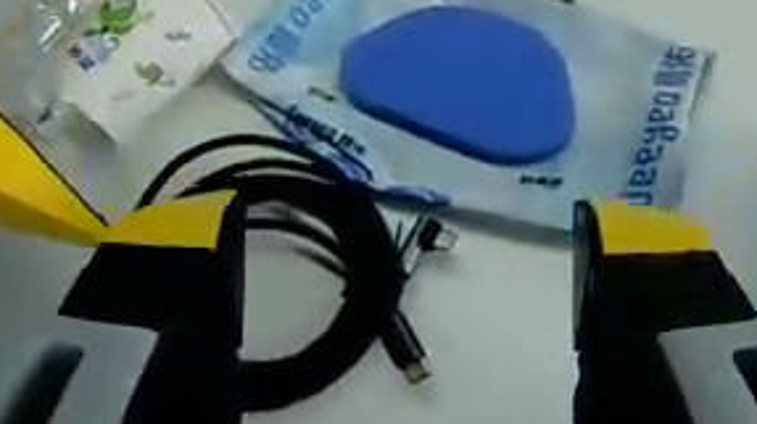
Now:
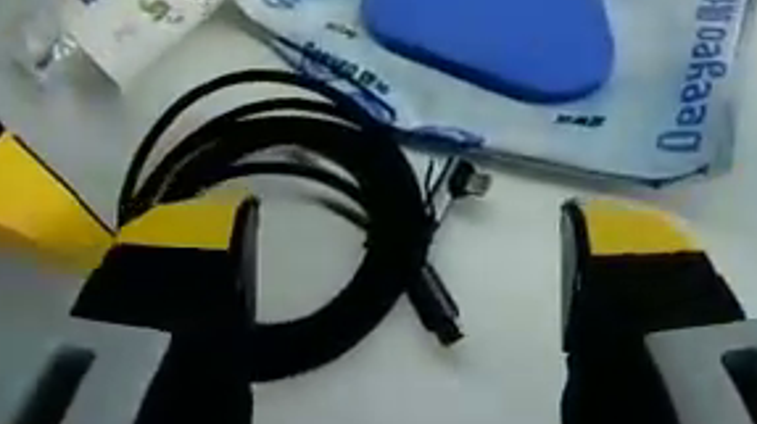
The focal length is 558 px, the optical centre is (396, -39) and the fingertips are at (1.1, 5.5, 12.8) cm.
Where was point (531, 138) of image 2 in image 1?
[495, 197]
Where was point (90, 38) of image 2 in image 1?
[89, 99]
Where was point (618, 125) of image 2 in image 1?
[576, 185]
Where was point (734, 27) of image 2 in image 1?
[689, 92]
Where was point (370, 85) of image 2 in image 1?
[348, 147]
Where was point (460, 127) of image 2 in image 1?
[429, 187]
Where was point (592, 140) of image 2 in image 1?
[551, 200]
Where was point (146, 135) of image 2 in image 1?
[143, 193]
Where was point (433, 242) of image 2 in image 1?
[404, 292]
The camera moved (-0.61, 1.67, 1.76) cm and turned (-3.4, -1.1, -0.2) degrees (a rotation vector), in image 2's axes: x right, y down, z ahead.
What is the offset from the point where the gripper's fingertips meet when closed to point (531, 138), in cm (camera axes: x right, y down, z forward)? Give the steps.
Match in image 1: (495, 197)
Lens distortion: significant, but it mostly cancels in the depth
Corrected for the turn = (495, 197) rotated by (3.4, 1.1, 0.2) degrees = (503, 160)
Shift in x = 503 - 531 = -28 px
Pixels from centre = 503 - 396 = 107 px
Depth = (focal length * move right - pixels from centre * move ahead) / shift = (558 * (-0.61) - 107 * 1.76) / (-28) = (-340.38 - 188.32) / (-28) = -528.7 / (-28) = 18.9 cm
Right of the camera ≈ 4.8 cm
Down from the camera ≈ 6.3 cm
Offset = (right, down, depth) - fingertips = (4.8, 6.3, 18.9) - (1.1, 5.5, 12.8) = (3.7, 0.8, 6.1) cm
Between the fingers? no
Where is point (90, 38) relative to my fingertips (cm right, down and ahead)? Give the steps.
Match in image 1: (89, 99)
Lens distortion: too large to triangulate
Estimated depth ≈ 20.1 cm
Right of the camera ≈ -12.4 cm
Down from the camera ≈ 3.1 cm
Offset = (right, down, depth) - fingertips = (-12.4, 3.1, 20.1) - (1.1, 5.5, 12.8) = (-13.5, -2.4, 7.3) cm
Between the fingers? no
